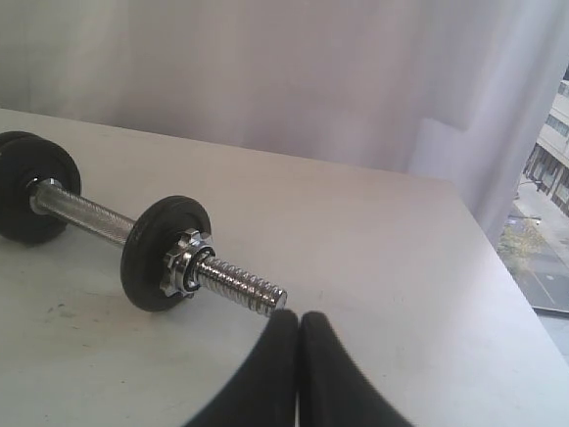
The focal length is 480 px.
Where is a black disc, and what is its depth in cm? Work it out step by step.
Pixel: (175, 214)
Edge pixels: (139, 307), (185, 197)
Apparent size = √((185 - 139)² + (307 - 197)²) = 119 px
Physical size ≈ 9.1 cm
Distance = focal length · physical size / apparent size = 480 · 9.1 / 119 = 36.7 cm
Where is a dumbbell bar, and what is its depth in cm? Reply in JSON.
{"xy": [33, 180], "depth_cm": 42.6}
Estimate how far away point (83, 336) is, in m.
0.35
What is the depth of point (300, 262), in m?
0.48
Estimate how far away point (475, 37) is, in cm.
69.7
